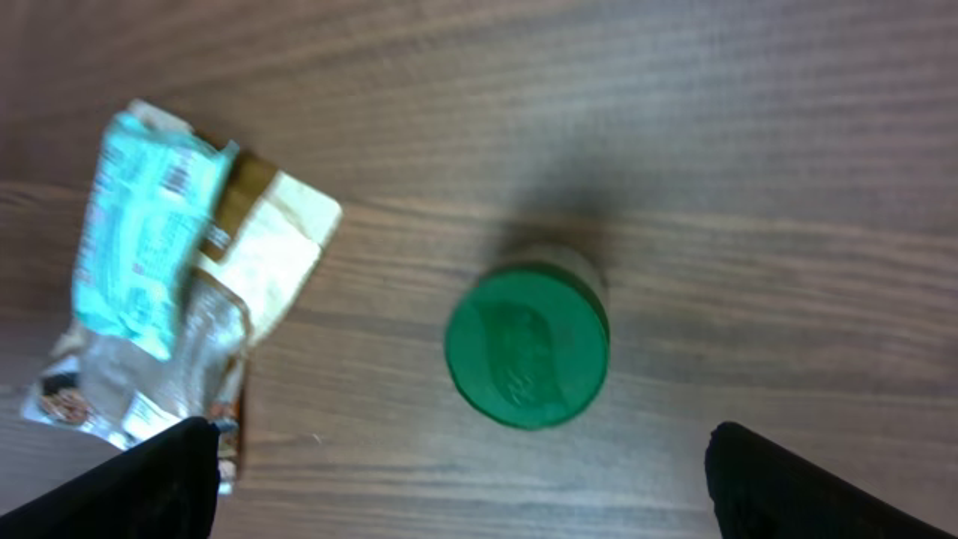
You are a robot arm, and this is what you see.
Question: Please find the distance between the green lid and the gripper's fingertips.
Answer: approximately 9.5 centimeters

